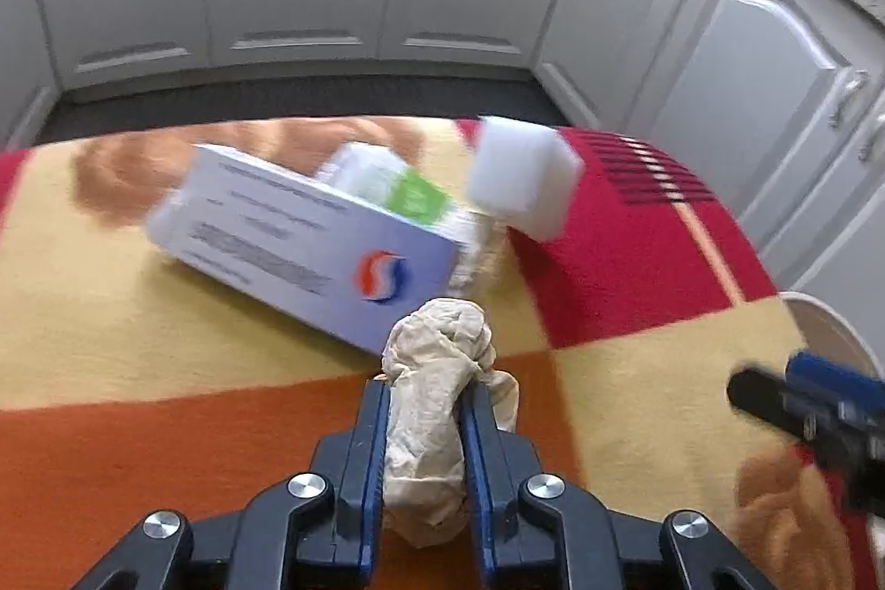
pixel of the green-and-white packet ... x=407, y=193
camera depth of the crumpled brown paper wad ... 0.107 meters
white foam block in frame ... 1
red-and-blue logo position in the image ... x=382, y=276
